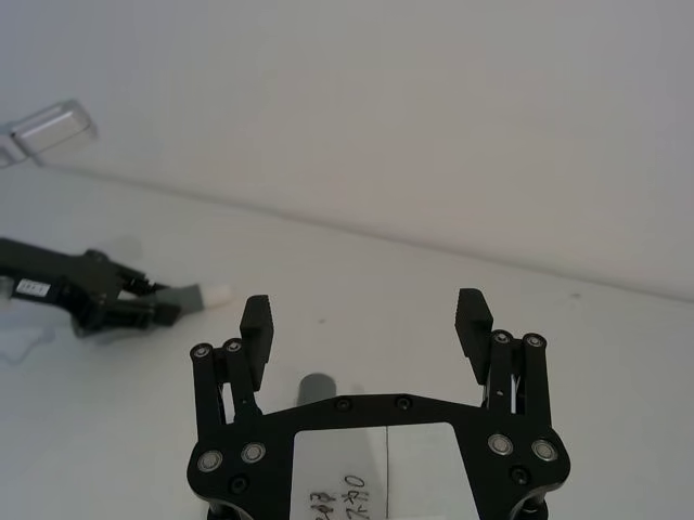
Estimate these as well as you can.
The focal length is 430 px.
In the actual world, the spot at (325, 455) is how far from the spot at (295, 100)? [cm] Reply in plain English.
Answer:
Measured point to point, the spot at (325, 455) and the spot at (295, 100) are 42.7 cm apart.
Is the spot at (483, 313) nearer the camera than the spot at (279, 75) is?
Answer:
Yep
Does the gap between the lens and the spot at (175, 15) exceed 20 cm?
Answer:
Yep
